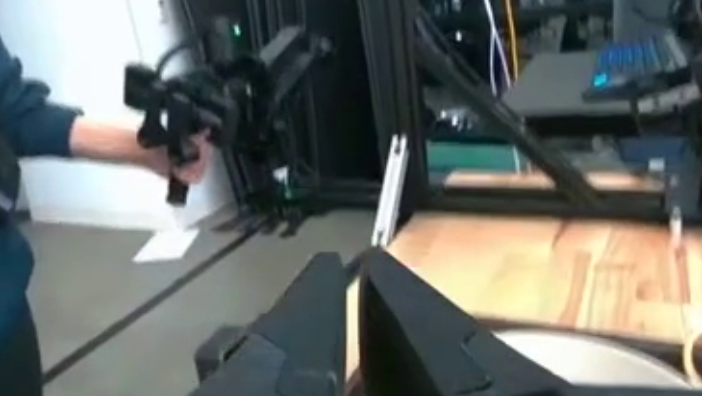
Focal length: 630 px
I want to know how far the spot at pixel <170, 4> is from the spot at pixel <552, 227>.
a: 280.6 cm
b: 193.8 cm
a
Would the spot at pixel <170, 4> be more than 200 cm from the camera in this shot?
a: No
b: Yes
b
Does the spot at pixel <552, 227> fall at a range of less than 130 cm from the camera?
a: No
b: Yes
b
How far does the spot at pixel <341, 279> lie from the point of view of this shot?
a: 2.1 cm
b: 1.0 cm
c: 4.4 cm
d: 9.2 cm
d
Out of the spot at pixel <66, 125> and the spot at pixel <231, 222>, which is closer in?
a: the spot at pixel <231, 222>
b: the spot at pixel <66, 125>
b
